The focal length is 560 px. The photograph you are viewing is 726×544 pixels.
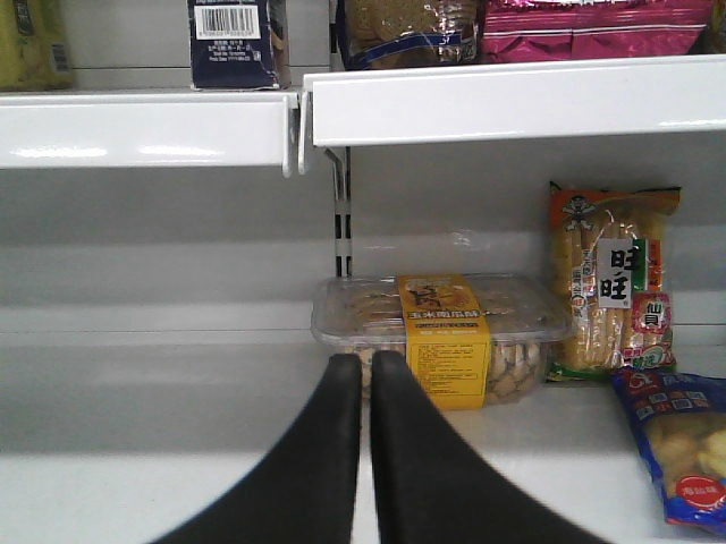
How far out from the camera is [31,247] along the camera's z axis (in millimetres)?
654

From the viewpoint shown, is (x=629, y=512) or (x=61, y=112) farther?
(x=629, y=512)

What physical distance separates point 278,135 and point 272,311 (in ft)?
1.439

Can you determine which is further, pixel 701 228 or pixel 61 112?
pixel 701 228

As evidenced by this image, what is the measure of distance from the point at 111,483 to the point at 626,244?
20.63 inches

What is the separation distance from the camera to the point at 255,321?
0.675 metres

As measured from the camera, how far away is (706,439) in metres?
0.437

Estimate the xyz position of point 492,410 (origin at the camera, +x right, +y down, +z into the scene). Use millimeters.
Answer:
(123, 150, 538)

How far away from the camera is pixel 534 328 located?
0.506m

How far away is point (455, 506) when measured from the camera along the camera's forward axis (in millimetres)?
65

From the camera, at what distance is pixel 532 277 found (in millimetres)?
646

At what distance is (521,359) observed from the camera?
518mm

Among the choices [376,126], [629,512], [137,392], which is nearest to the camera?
[376,126]

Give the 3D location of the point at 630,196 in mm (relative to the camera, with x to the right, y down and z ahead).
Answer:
(276, -60, 587)

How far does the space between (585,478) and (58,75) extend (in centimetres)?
59.5

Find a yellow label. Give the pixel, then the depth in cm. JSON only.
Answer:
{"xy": [442, 338], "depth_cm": 49.5}

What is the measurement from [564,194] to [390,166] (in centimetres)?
18.6

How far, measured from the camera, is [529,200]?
2.053 ft
